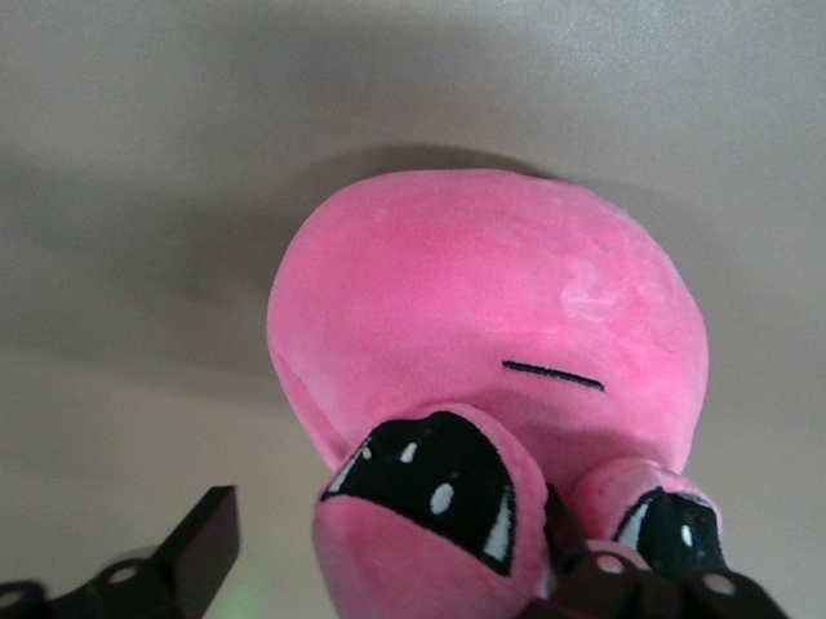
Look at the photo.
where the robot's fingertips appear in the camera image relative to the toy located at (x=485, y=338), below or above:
Below.
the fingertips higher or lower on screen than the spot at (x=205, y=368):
Lower.
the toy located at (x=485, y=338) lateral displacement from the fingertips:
Right by 35 millimetres.
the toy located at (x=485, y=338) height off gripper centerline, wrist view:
Up by 49 millimetres.
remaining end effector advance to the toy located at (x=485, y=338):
14 millimetres.
